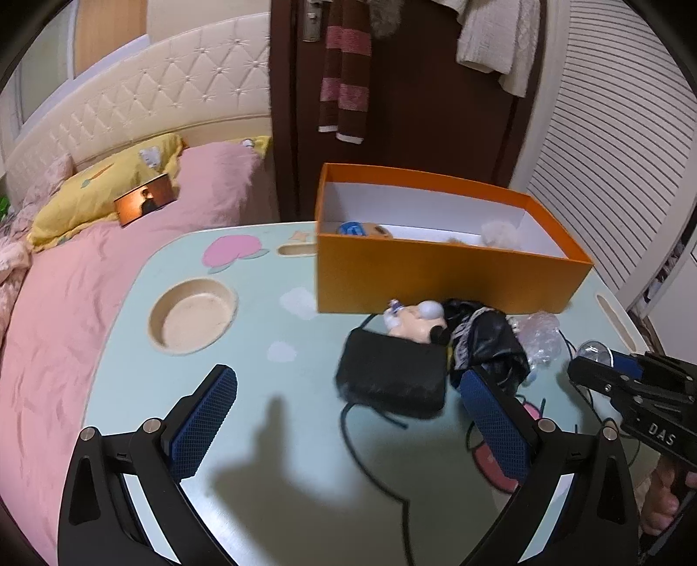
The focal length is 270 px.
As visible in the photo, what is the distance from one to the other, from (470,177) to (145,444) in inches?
38.27

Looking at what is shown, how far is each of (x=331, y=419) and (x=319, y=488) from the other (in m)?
0.040

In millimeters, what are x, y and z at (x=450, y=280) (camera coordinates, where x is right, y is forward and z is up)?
(68, 169, 9)

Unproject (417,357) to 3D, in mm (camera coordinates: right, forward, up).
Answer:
(37, 135, -34)

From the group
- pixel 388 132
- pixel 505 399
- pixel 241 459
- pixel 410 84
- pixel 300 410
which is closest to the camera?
pixel 505 399

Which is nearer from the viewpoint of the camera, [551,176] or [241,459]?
[241,459]

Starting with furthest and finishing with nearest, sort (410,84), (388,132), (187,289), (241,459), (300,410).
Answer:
(388,132), (410,84), (187,289), (300,410), (241,459)

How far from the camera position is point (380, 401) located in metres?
0.128

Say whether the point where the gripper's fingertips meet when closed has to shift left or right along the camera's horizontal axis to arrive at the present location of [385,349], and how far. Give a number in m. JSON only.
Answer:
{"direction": "right", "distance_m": 0.020}

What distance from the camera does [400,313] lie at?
6.50 inches

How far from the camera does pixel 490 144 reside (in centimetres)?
67.7

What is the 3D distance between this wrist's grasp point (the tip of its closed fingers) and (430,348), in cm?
4.6

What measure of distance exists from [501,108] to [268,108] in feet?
2.304

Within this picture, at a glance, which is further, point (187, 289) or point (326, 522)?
point (187, 289)

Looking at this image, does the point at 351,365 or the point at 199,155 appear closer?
the point at 351,365

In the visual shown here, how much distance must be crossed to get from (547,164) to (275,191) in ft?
2.914

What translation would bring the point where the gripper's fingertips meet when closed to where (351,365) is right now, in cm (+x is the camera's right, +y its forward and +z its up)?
(0.2, 0.2, -0.2)

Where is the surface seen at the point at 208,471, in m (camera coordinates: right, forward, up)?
(-0.074, 0.105, -0.095)

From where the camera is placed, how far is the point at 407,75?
1.755 ft

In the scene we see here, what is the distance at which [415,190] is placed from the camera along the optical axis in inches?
9.78

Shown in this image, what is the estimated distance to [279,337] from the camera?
17.3cm

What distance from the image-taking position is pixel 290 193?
81.7 cm

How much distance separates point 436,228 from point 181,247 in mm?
276

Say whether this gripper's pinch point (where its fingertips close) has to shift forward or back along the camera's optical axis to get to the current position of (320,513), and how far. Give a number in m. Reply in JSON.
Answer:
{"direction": "back", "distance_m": 0.033}

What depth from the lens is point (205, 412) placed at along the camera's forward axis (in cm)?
7.8

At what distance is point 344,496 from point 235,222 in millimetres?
511

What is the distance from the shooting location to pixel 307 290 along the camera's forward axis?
0.206 metres
